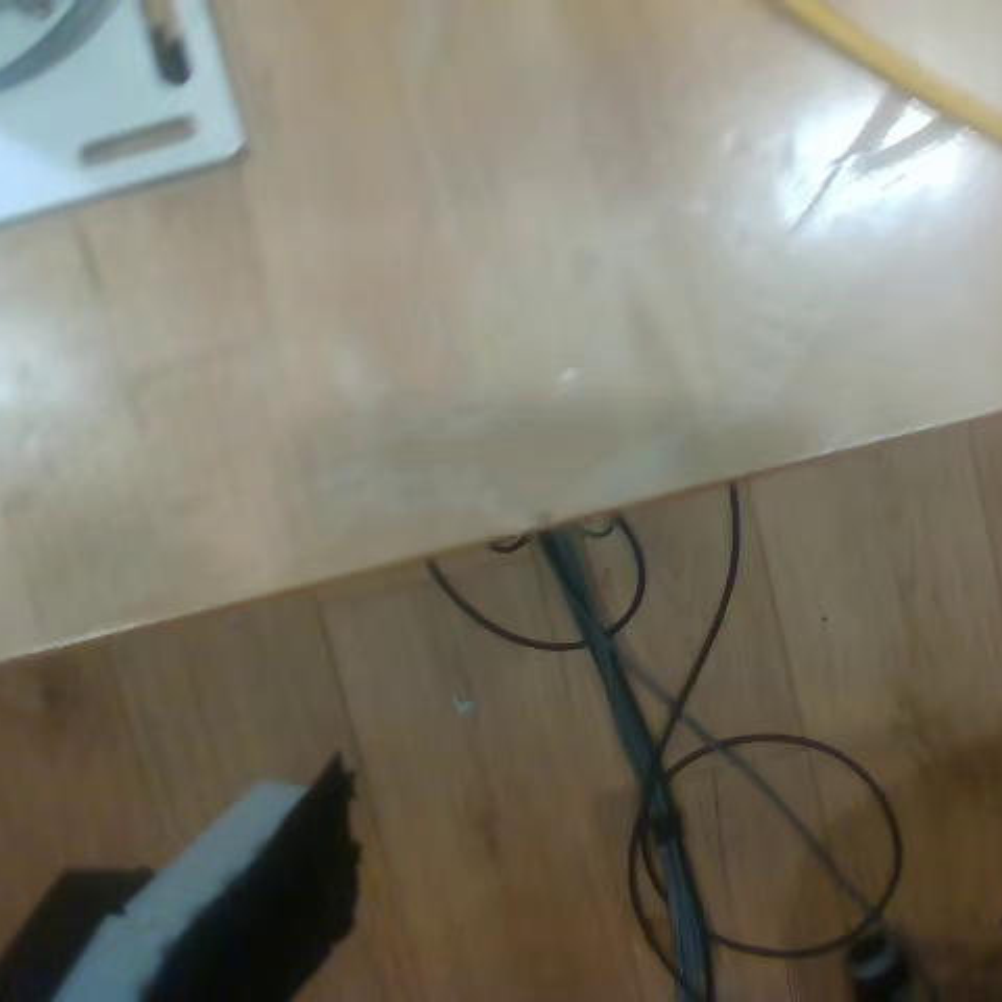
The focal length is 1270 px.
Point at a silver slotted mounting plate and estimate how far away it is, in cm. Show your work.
Pixel: (51, 126)
Endpoints: (78, 48), (117, 189)
Size in the image = sqrt((117 - 78)^2 + (189 - 48)^2) = 146 px
Real size: about 3.6 cm
Distance from the camera = focal length * real size / size in the image = 1270 * 3.6 / 146 = 31.3 cm
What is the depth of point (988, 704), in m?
1.216
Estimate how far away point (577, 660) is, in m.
1.212
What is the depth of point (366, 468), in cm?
34.9
